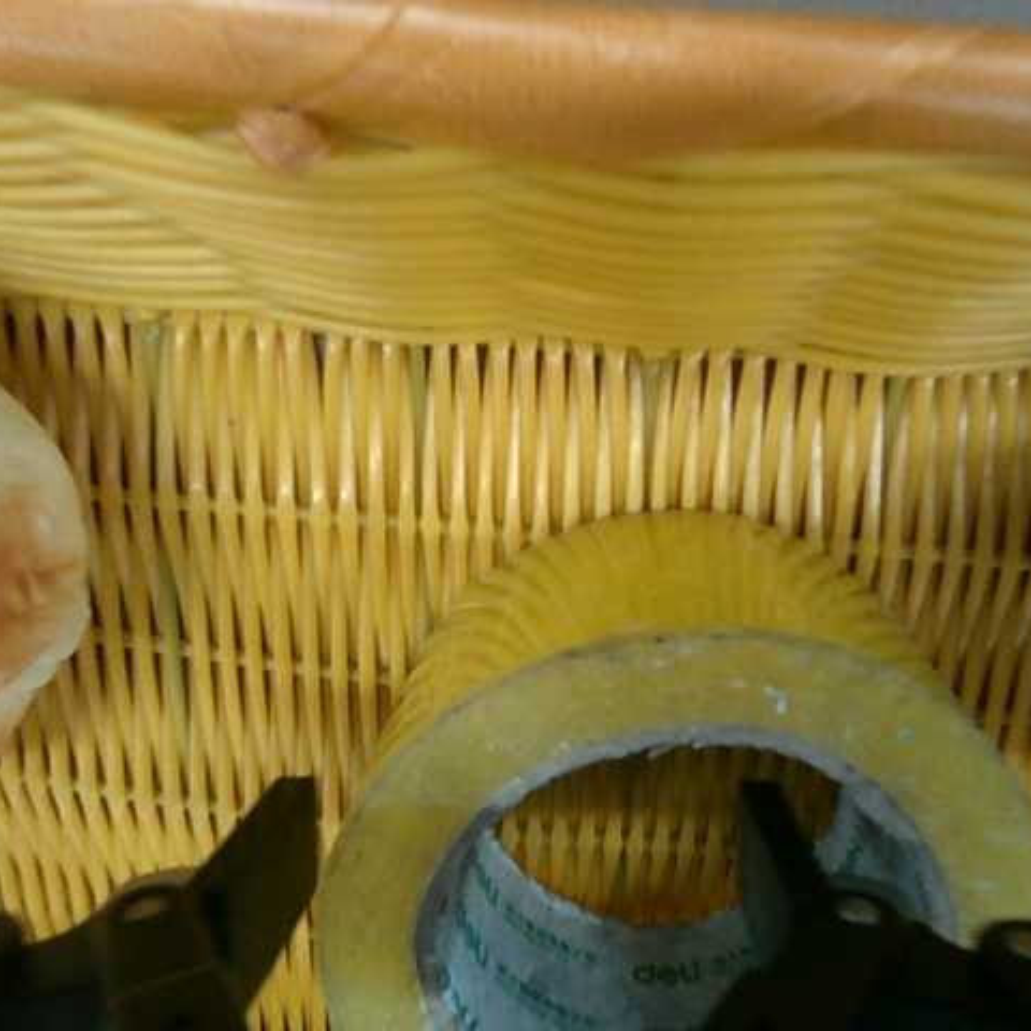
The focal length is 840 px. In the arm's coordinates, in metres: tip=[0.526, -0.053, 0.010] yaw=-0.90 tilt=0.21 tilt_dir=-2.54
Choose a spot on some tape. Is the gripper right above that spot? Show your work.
Tape: at (636, 634)
Where the gripper would land: (529, 804)
Error right in the image ≈ 0.019 m
Error up in the image ≈ 0.063 m
Image right, in the arm's axes = (cos(yaw), sin(yaw)) = (cos(-0.90), sin(-0.90)) = (0.622, -0.783)
Image up, in the arm's axes = (-sin(yaw), cos(yaw)) = (0.783, 0.622)
Move = error right × image right + error up × image up = 0.019 × (0.622, -0.783) + 0.063 × (0.783, 0.622) = (0.061, 0.024) m
Target = tip + move = (0.526, -0.053) + (0.061, 0.024) = (0.587, -0.029) m
Length of the move = √(0.061² + 0.024²) = 0.066 m
Lined up (within 0.02 m)? 0.066 ≥ 0.02, so no
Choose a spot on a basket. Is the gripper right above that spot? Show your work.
Basket: at (898, 331)
Where the gripper would land: (529, 804)
Error right in the image ≈ 0.061 m
Error up in the image ≈ 0.098 m
Image right, in the arm's axes = (cos(yaw), sin(yaw)) = (cos(-0.90), sin(-0.90)) = (0.622, -0.783)
Image up, in the arm's axes = (-sin(yaw), cos(yaw)) = (0.783, 0.622)
Move = error right × image right + error up × image up = 0.061 × (0.622, -0.783) + 0.098 × (0.783, 0.622) = (0.115, 0.013) m
Target = tip + move = (0.526, -0.053) + (0.115, 0.013) = (0.641, -0.040) m
Length of the move = √(0.115² + 0.013²) = 0.116 m
Lined up (within 0.02 m)? 0.116 ≥ 0.02, so no
